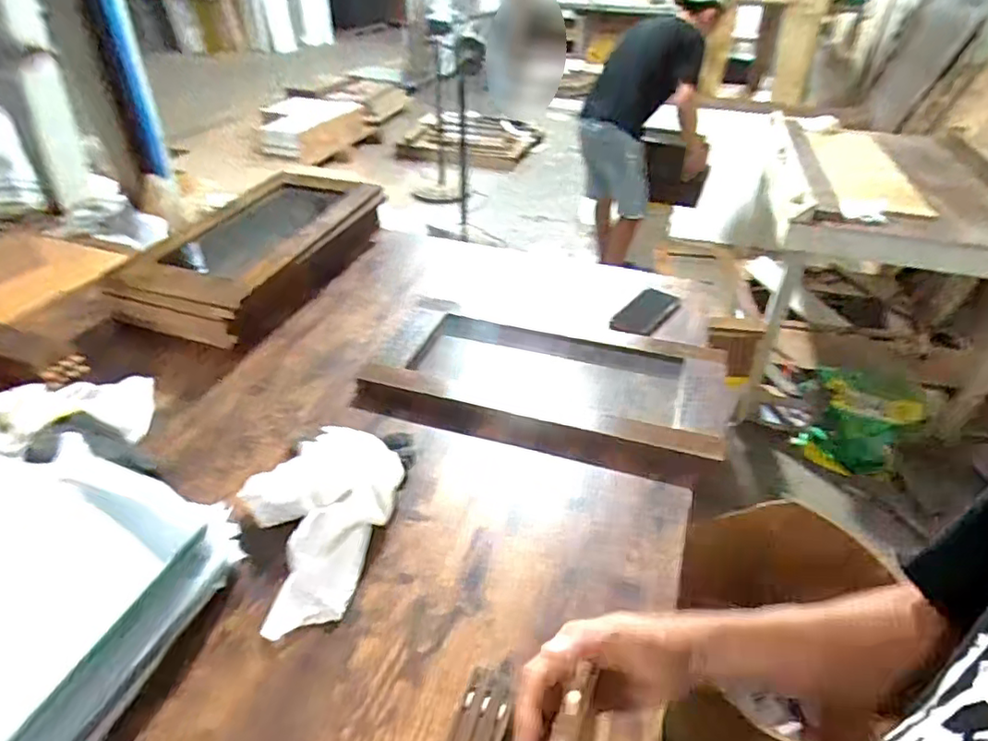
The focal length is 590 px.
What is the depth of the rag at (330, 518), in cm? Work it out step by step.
Edges: (363, 430), (263, 638)
Real size ≈ 28.1 cm
Size in the image = √((363 − 263)² + (638 − 430)²) = 231 px
Distance = focal length × real size / size in the image = 590 × 28.1 / 231 = 71.8 cm
